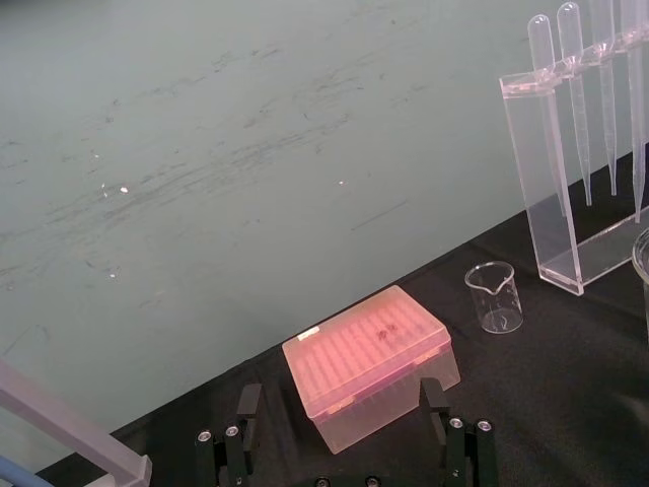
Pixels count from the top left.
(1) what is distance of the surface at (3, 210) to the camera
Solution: 53.2 centimetres.
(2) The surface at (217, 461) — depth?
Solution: 13.5 centimetres.
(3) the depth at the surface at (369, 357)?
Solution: 30.2 centimetres.
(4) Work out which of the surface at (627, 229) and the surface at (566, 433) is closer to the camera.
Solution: The surface at (566, 433).
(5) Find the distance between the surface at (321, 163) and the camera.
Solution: 64.7 centimetres.
